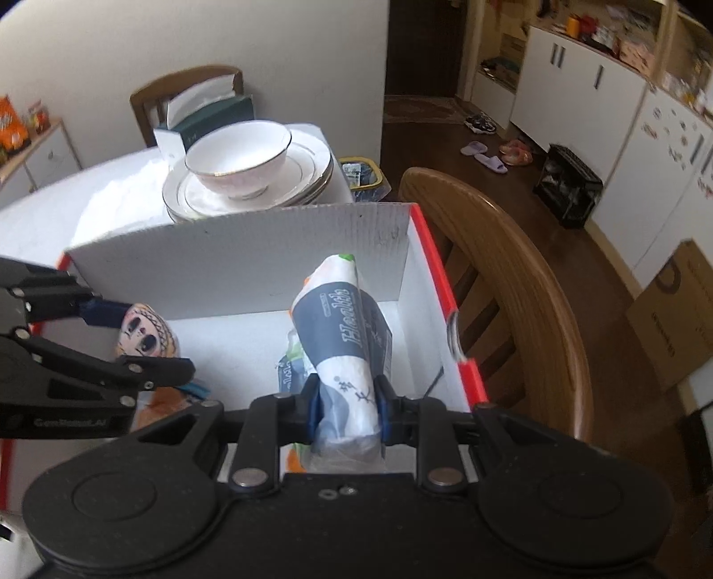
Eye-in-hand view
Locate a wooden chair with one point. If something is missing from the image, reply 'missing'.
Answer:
(512, 285)
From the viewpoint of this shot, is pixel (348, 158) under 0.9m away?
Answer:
nope
